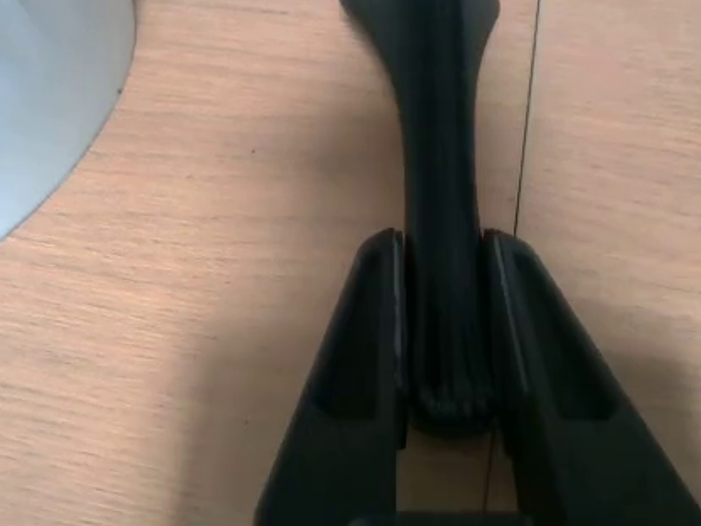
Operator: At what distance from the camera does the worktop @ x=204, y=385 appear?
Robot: 4.5 in
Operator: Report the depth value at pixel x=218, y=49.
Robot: 6.2 in
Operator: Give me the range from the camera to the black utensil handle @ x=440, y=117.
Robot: 5.0 in
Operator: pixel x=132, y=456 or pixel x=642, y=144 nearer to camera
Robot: pixel x=132, y=456
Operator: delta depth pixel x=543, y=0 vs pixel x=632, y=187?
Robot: 1.6 in
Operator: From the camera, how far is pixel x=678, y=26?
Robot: 6.3 in
